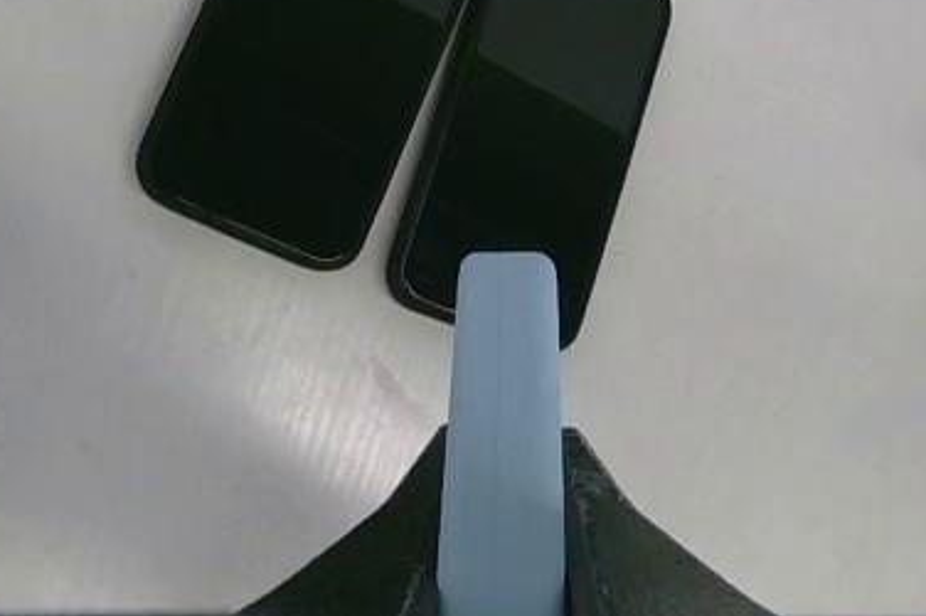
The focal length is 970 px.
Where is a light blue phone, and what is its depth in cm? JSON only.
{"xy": [511, 346], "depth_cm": 11.4}
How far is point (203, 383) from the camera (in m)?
0.309
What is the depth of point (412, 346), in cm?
33.9
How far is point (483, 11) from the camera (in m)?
0.337
